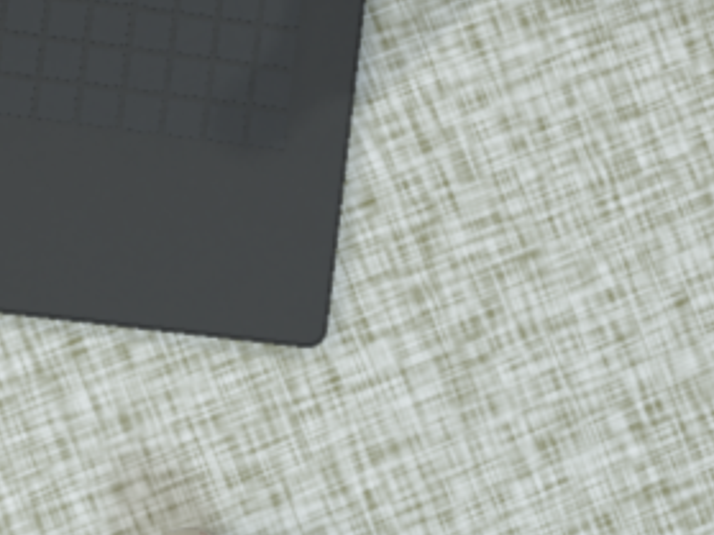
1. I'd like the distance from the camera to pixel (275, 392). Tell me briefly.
0.814 m, roughly.
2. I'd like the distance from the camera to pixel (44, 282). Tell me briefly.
0.801 m, roughly.
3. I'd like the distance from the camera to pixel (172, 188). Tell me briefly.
0.808 m, roughly.
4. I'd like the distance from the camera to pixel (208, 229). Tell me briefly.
0.807 m, roughly.
